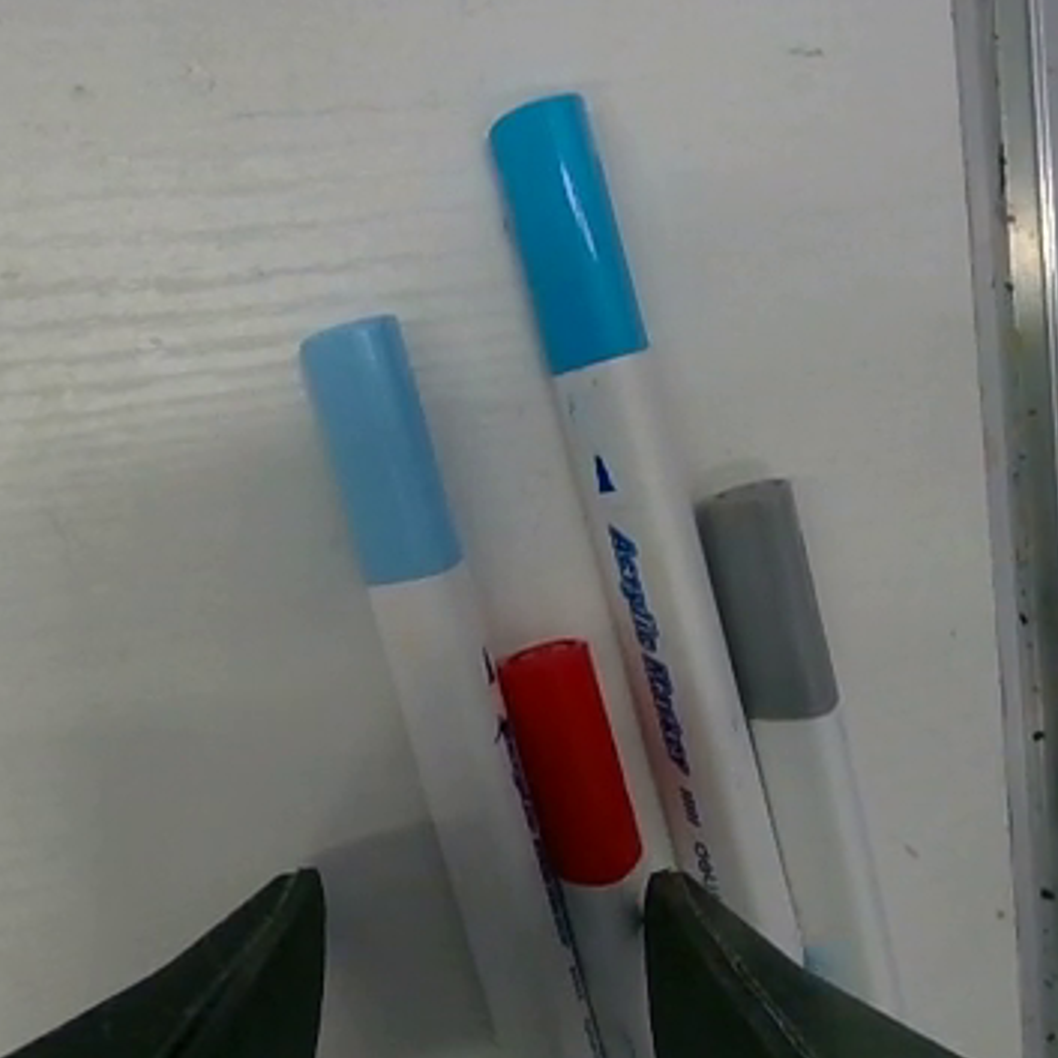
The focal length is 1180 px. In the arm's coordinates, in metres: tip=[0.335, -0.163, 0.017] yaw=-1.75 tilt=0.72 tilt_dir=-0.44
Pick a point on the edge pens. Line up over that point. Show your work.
Edge pens: pixel (636, 564)
Where the gripper would land: (477, 839)
Offset right in the picture: about 0.020 m
Offset up in the picture: about 0.034 m
Picture right, in the arm's axes = (cos(yaw), sin(yaw)) = (cos(-1.75), sin(-1.75)) = (-0.178, -0.984)
Picture up, in the arm's axes = (-sin(yaw), cos(yaw)) = (0.984, -0.178)
Move = offset right * picture right + offset up * picture up = 0.020 * (-0.178, -0.984) + 0.034 * (0.984, -0.178) = (0.030, -0.026) m
Target = tip + move = (0.335, -0.163) + (0.030, -0.026) = (0.365, -0.189) m
Length of the move = sqrt(0.030^2 + (-0.026)^2) = 0.040 m
Lined up before moving (within 0.02 m)? 0.040 >= 0.02, so no
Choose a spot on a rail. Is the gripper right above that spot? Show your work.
Rail: pixel (1041, 418)
Where the gripper would land: (477, 839)
Offset right in the picture: about 0.093 m
Offset up in the picture: about 0.054 m
Picture right, in the arm's axes = (cos(yaw), sin(yaw)) = (cos(-1.75), sin(-1.75)) = (-0.178, -0.984)
Picture up, in the arm's axes = (-sin(yaw), cos(yaw)) = (0.984, -0.178)
Move = offset right * picture right + offset up * picture up = 0.093 * (-0.178, -0.984) + 0.054 * (0.984, -0.178) = (0.037, -0.101) m
Target = tip + move = (0.335, -0.163) + (0.037, -0.101) = (0.372, -0.264) m
Length of the move = sqrt(0.037^2 + (-0.101)^2) = 0.108 m
Lined up (within 0.02 m)? 0.108 >= 0.02, so no
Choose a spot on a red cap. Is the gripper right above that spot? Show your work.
Red cap: pixel (567, 759)
Where the gripper would land: (477, 839)
Offset right in the picture: about 0.011 m
Offset up in the picture: about 0.011 m
Picture right, in the arm's axes = (cos(yaw), sin(yaw)) = (cos(-1.75), sin(-1.75)) = (-0.178, -0.984)
Picture up, in the arm's axes = (-sin(yaw), cos(yaw)) = (0.984, -0.178)
Move = offset right * picture right + offset up * picture up = 0.011 * (-0.178, -0.984) + 0.011 * (0.984, -0.178) = (0.009, -0.013) m
Target = tip + move = (0.335, -0.163) + (0.009, -0.013) = (0.344, -0.176) m
Length of the move = sqrt(0.009^2 + (-0.013)^2) = 0.016 m
Lined up (within 0.02 m)? 0.016 < 0.02, so yes
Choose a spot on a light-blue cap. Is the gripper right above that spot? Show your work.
Light-blue cap: pixel (379, 445)
Where the gripper would land: (477, 839)
Offset right in the picture: about -0.012 m
Offset up in the picture: about 0.049 m
Picture right, in the arm's axes = (cos(yaw), sin(yaw)) = (cos(-1.75), sin(-1.75)) = (-0.178, -0.984)
Picture up, in the arm's axes = (-sin(yaw), cos(yaw)) = (0.984, -0.178)
Move = offset right * picture right + offset up * picture up = -0.012 * (-0.178, -0.984) + 0.049 * (0.984, -0.178) = (0.050, 0.003) m
Target = tip + move = (0.335, -0.163) + (0.050, 0.003) = (0.385, -0.160) m
Length of the move = sqrt(0.050^2 + 0.003^2) = 0.050 m
Lined up (within 0.02 m)? 0.050 >= 0.02, so no
